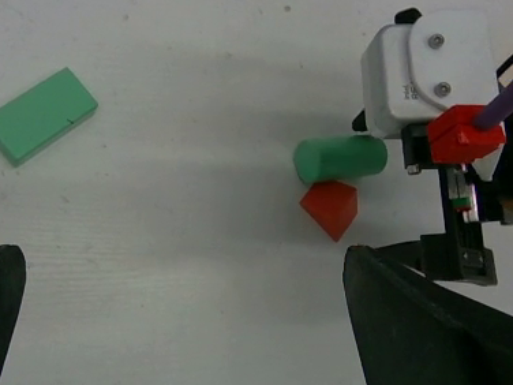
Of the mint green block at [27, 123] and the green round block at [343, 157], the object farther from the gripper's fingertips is the green round block.
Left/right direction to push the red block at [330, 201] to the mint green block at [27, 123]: left.
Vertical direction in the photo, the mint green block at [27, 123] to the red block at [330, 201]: down.
